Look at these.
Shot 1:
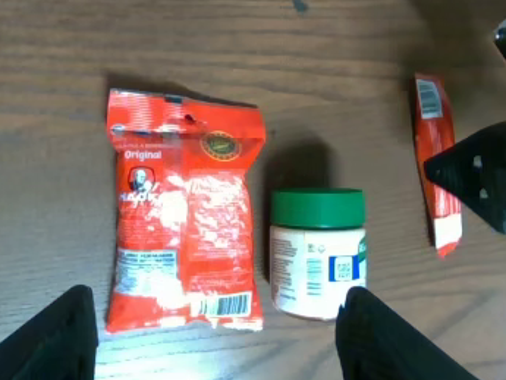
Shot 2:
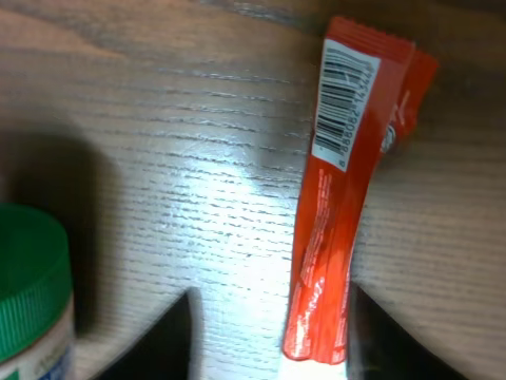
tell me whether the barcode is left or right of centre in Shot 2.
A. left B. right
B
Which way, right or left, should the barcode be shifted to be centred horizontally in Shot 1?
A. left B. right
A
